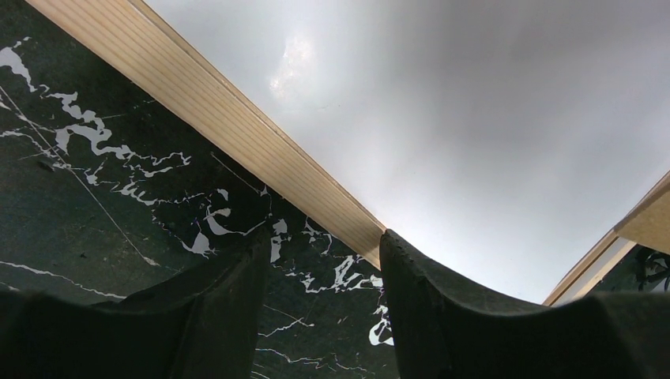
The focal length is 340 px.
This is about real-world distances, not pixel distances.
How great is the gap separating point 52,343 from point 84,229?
0.321 feet

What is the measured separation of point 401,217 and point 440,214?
26 millimetres

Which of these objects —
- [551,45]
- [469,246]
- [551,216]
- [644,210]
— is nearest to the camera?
[644,210]

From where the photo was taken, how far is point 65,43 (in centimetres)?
9.5

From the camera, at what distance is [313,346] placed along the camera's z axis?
0.20 meters

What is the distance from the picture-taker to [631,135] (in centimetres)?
22.8

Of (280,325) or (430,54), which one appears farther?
(280,325)

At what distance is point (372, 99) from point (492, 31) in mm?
65

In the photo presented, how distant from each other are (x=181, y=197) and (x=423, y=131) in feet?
0.36

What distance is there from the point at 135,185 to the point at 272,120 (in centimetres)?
5.4

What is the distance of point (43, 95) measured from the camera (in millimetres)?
98

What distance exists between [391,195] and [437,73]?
0.06 m

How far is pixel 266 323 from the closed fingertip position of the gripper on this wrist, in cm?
6.2

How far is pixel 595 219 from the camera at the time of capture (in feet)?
0.84

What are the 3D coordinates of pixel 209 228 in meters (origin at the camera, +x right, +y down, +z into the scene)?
(-0.048, 0.014, 0.138)

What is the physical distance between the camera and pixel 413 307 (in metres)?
0.09

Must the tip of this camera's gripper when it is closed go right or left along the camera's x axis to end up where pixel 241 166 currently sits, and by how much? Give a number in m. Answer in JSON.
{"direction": "left", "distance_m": 0.032}

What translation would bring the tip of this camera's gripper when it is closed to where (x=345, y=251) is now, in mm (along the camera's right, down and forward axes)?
(11, 12, 26)

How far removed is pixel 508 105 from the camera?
0.578 feet

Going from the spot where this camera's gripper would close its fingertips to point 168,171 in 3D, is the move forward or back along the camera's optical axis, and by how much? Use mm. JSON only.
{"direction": "back", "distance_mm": 28}

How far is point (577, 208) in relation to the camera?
0.796 feet

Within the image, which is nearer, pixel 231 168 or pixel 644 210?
pixel 644 210

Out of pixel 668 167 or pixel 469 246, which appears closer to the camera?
pixel 469 246

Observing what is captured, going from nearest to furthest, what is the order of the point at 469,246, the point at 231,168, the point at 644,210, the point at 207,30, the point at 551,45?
the point at 644,210 → the point at 207,30 → the point at 231,168 → the point at 551,45 → the point at 469,246

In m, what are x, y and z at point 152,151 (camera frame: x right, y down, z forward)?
(-0.060, -0.014, 0.117)

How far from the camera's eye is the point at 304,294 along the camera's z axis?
17.6 centimetres

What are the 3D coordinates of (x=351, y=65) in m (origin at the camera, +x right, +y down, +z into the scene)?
(0.009, -0.049, 0.132)
